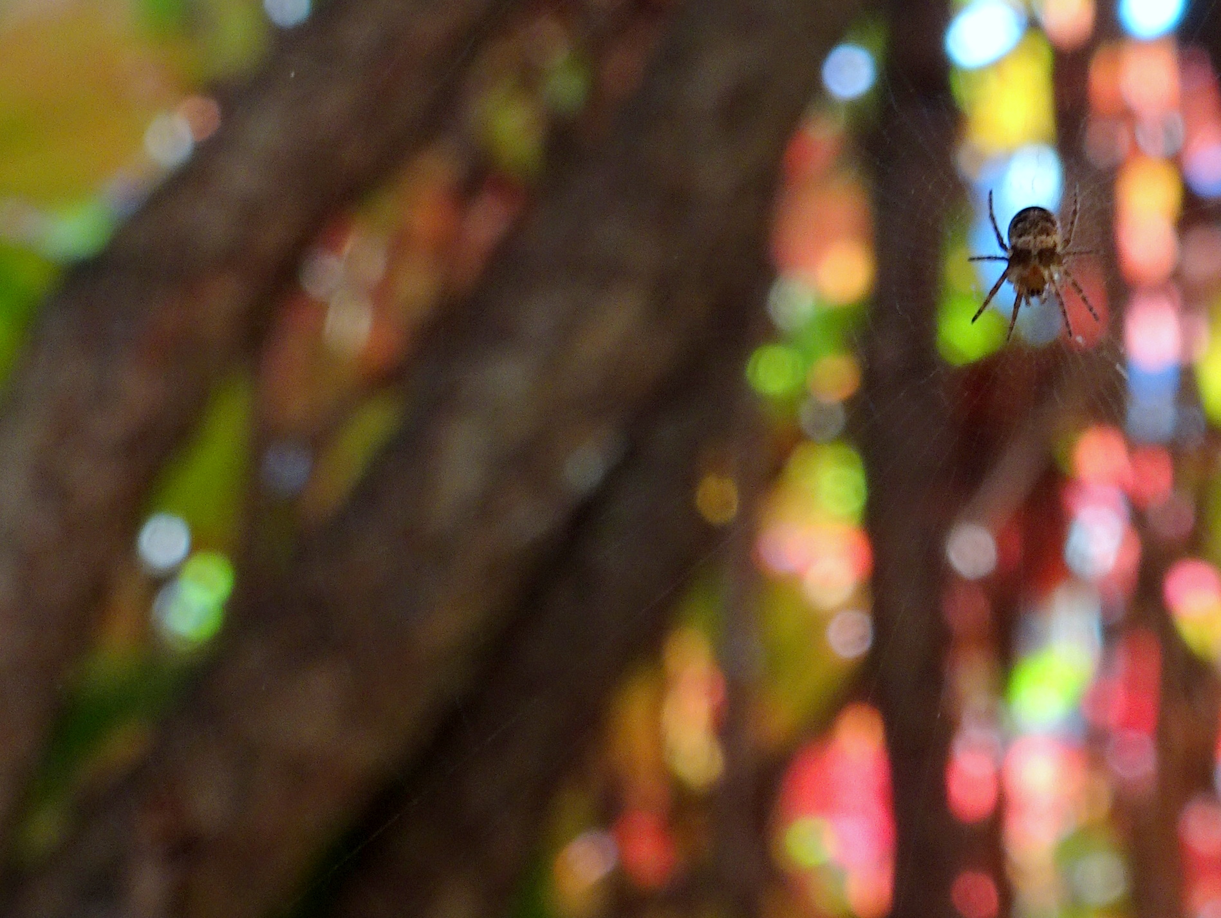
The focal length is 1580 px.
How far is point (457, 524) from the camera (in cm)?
16.5
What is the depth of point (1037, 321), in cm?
18.4
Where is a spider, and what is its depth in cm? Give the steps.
Position in the image: (1034, 260)
Edge pixels: (1012, 336), (1033, 208)
Span in the image = √((1033 - 1012)² + (336 - 208)²) = 130 px
True span ≈ 1.5 cm
Depth = focal length × true span / span in the image = 1580 × 1.5 / 130 = 18.2 cm
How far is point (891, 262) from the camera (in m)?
0.183
